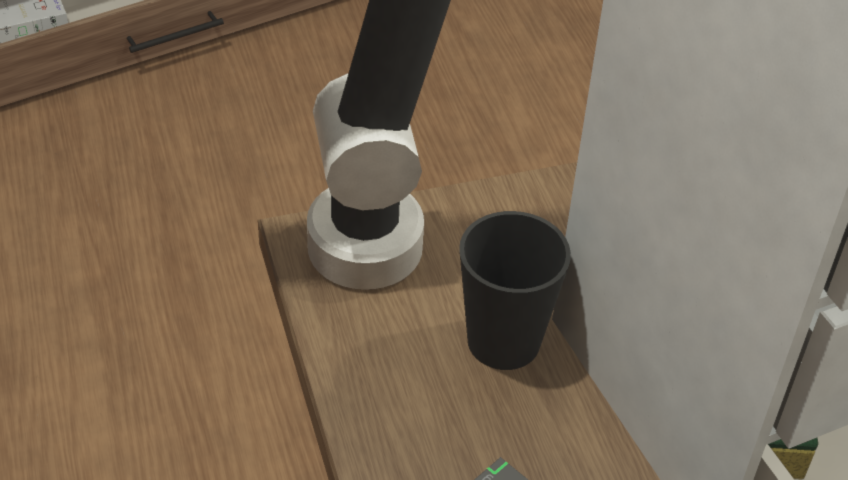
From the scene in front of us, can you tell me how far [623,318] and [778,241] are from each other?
195mm

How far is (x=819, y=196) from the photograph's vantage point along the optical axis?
2.097 feet

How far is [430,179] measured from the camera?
2.23m

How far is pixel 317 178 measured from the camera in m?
2.22

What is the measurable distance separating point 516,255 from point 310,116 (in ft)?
4.68

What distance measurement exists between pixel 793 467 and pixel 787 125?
293 mm

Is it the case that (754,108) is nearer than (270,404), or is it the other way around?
(754,108)

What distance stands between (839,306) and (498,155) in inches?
63.54

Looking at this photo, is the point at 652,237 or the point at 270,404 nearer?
the point at 652,237

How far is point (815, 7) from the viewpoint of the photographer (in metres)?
0.60

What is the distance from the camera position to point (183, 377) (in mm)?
1944

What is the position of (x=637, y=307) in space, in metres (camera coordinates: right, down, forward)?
(0.127, 0.040, 0.841)

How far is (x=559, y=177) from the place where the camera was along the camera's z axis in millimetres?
1064

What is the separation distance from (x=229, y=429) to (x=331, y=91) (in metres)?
1.04

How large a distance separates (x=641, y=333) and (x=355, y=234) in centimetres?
21.8

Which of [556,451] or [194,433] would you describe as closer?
[556,451]

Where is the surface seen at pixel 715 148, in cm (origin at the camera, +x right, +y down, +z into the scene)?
(14.6, -4.6, 70.9)

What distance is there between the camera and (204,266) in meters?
2.09

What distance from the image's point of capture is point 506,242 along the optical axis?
924mm

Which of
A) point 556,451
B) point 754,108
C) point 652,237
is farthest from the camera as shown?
point 556,451

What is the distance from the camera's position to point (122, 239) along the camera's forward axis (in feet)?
6.95

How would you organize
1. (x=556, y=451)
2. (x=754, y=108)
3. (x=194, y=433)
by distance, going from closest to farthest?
(x=754, y=108) → (x=556, y=451) → (x=194, y=433)

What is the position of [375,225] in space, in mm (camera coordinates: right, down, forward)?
(-33, -10, 954)
